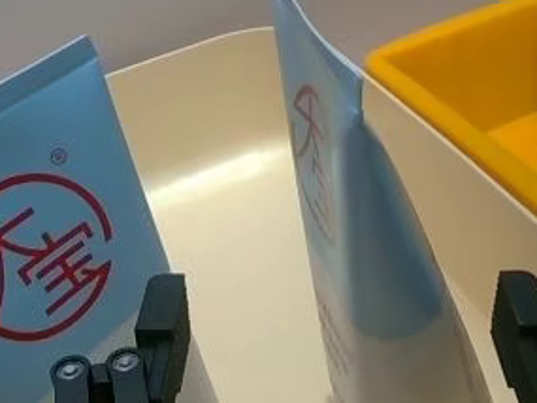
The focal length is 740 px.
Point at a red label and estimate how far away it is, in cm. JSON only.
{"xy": [48, 275], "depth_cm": 17.4}
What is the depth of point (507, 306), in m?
0.170
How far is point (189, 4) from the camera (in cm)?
42.9
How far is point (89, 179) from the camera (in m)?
0.186
